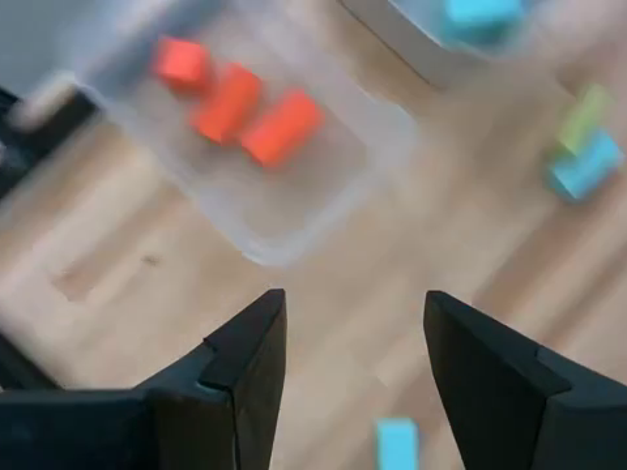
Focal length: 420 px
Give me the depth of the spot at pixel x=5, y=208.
33.4 cm.
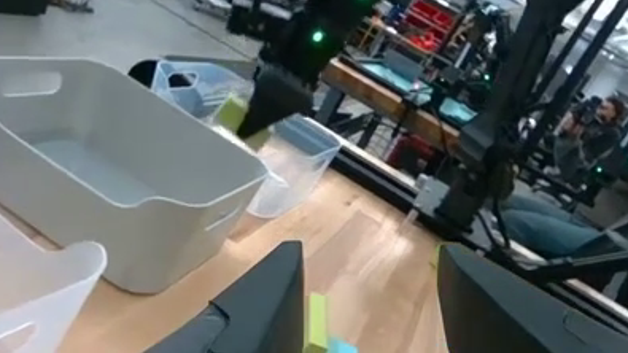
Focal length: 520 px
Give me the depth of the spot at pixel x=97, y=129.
47.4 cm.
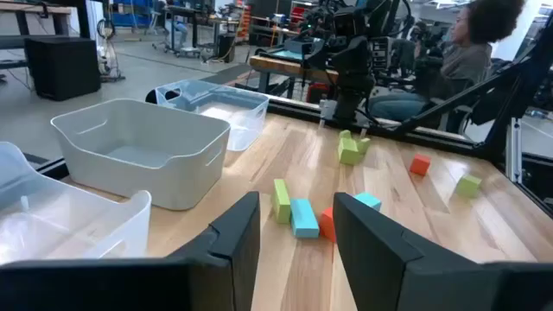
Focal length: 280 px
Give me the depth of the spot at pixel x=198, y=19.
469.4 cm.
